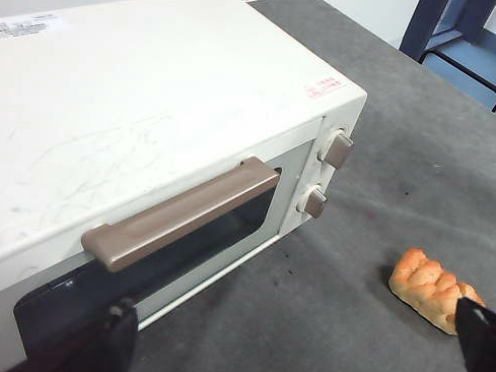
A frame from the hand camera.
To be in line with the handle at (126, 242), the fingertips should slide 97 mm to the left.
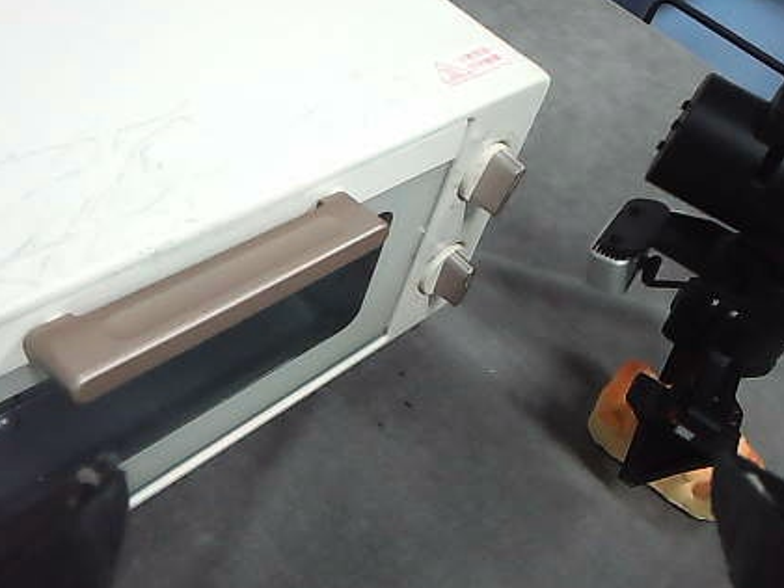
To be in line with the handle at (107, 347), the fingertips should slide 97 mm to the left.
